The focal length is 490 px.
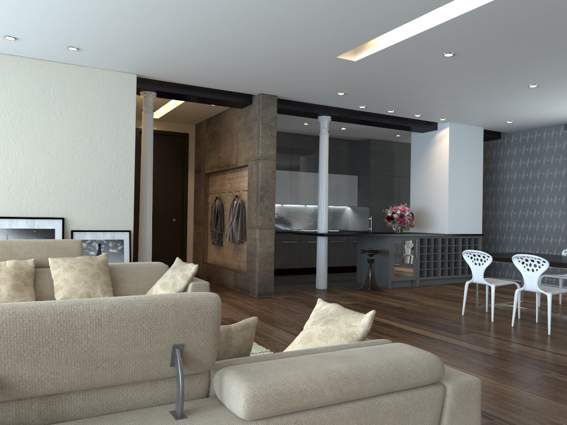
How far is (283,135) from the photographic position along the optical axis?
1042cm

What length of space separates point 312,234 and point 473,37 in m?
4.08

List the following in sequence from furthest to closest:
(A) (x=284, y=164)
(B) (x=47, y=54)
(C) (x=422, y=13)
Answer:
(A) (x=284, y=164), (B) (x=47, y=54), (C) (x=422, y=13)

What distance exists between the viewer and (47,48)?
5.41m

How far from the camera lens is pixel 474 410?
1.85 m

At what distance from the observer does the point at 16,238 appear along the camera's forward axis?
560 centimetres

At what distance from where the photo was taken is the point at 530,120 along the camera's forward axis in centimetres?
875

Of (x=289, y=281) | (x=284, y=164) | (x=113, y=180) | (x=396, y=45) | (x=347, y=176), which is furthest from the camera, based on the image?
(x=347, y=176)

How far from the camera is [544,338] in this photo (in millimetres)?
5008

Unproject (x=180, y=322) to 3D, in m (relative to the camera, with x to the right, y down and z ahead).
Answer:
(-0.31, 0.33, 1.47)

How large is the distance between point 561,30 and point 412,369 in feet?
14.0

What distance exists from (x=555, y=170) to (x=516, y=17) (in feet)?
18.8

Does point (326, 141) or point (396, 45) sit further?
point (326, 141)

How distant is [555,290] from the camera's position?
5.34 metres

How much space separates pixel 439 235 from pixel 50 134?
258 inches

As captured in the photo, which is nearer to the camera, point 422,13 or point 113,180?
point 422,13

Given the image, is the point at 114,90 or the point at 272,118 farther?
the point at 272,118

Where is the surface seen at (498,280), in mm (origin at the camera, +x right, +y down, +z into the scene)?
(2671, 849, 6098)

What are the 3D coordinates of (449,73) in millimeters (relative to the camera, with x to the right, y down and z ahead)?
(2046, -1713, 6039)

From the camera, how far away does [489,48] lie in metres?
5.16

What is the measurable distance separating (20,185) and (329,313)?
4658 millimetres

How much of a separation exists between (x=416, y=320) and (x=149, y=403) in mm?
4722

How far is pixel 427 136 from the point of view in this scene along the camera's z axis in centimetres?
951
